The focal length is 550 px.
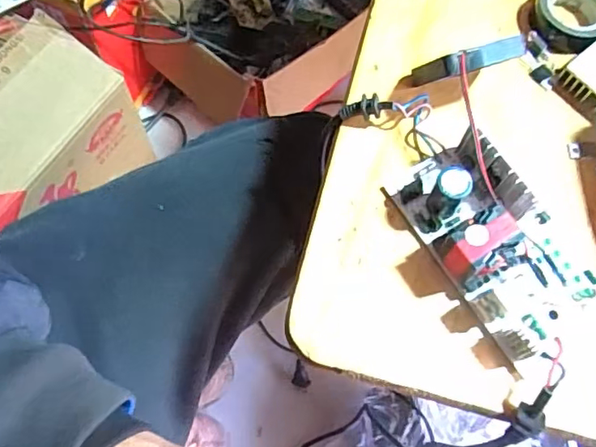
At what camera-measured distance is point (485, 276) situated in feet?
0.955

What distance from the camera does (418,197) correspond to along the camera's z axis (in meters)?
0.315

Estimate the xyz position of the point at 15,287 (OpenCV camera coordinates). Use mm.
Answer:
(-148, 33, 292)

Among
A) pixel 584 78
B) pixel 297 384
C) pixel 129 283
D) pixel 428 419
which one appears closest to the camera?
pixel 584 78

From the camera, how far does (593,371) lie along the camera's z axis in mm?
287

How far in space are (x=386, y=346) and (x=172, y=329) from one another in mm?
179

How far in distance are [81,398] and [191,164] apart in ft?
0.720

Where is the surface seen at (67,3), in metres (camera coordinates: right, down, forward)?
(-0.295, -0.282, 0.712)

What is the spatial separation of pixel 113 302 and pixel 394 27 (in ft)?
0.885

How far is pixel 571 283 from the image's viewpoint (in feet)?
0.952

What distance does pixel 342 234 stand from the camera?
31.3 centimetres

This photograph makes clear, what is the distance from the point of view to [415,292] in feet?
0.993

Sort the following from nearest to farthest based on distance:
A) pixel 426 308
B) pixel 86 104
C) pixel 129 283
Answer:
pixel 426 308
pixel 129 283
pixel 86 104

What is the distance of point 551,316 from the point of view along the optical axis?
0.291 m

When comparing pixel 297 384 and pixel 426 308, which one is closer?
pixel 426 308

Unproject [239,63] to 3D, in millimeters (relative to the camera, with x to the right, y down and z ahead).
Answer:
(-89, -242, 840)

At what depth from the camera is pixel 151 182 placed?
1.415 ft

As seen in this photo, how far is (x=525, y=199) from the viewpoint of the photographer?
28.8cm

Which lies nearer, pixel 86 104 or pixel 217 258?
pixel 217 258

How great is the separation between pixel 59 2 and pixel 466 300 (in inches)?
25.94

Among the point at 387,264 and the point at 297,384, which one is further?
the point at 297,384

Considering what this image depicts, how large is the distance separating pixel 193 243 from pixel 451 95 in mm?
207

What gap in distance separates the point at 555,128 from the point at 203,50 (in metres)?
0.561
